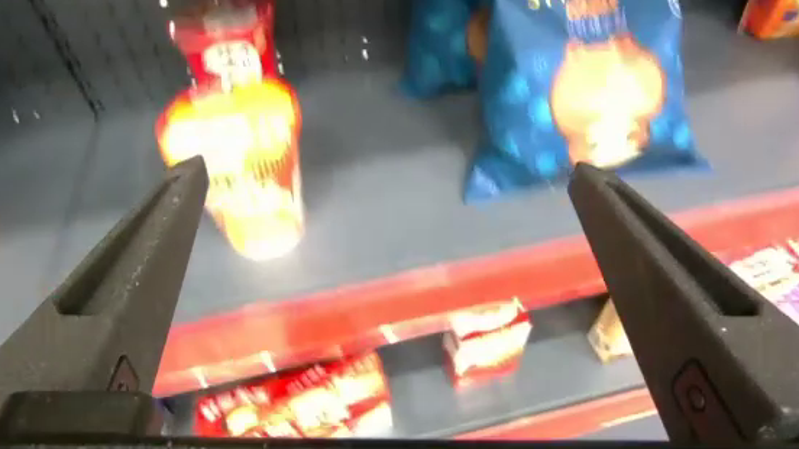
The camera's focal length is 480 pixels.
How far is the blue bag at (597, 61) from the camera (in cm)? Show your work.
Physical size ≈ 14.9 cm
Edge pixels: (487, 64), (680, 59)
Apparent size = sqrt((680 - 487)^2 + (64 - 59)^2) = 193 px
Depth = focal length * physical size / apparent size = 480 * 14.9 / 193 = 37.1 cm
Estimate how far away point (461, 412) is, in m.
0.685
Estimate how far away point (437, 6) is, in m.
0.488
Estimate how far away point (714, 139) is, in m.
0.431
